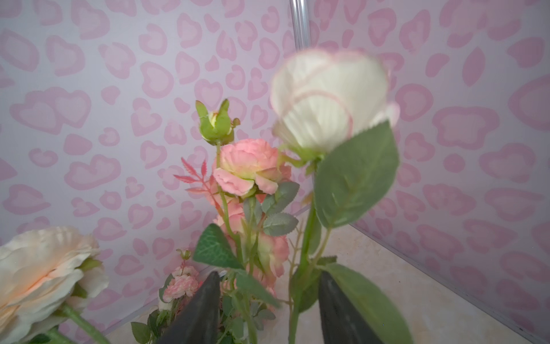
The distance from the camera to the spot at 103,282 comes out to 16.3cm.
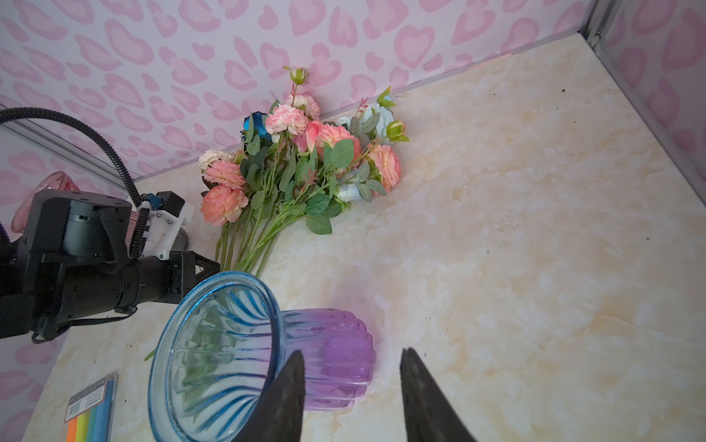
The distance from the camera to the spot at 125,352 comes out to 47.7cm.
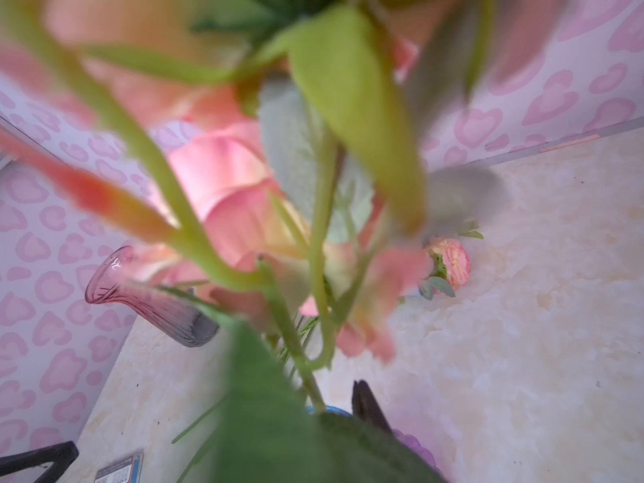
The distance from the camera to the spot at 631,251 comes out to 33.3cm.
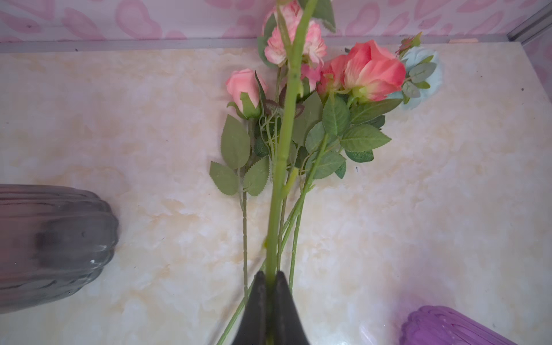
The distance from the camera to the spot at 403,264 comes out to 26.9cm.
